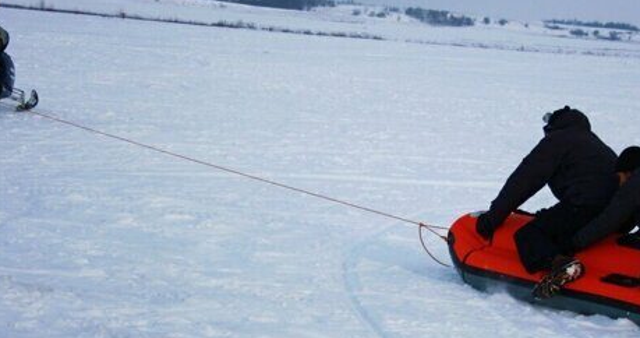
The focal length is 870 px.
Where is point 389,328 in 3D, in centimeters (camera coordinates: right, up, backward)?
(40, -91, -494)

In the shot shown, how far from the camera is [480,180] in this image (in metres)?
10.3

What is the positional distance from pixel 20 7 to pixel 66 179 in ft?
146

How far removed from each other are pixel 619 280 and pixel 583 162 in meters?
0.84

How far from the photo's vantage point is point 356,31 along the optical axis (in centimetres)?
6758

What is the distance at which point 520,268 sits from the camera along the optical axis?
554cm

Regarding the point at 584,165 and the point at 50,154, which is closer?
the point at 584,165

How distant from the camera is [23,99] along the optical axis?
507 inches

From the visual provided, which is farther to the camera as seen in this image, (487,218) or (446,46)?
(446,46)

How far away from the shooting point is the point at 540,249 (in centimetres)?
538

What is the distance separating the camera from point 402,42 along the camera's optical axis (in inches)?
2036

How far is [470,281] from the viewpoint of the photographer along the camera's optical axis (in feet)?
19.4

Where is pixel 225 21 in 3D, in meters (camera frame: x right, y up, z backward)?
(-6.48, 10.11, -60.58)

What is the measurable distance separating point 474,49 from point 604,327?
46.6 meters

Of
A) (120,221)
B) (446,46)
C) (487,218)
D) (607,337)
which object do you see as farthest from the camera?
(446,46)

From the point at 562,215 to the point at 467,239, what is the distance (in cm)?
79

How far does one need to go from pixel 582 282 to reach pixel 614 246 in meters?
0.31

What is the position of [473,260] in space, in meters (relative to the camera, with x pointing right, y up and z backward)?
(1.03, -0.62, -5.82)

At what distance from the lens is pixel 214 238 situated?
22.7ft

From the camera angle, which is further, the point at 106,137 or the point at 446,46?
the point at 446,46

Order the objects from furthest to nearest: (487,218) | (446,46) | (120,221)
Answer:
(446,46) → (120,221) → (487,218)

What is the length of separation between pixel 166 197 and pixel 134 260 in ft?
7.32

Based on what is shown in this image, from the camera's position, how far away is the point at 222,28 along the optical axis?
47.6 metres
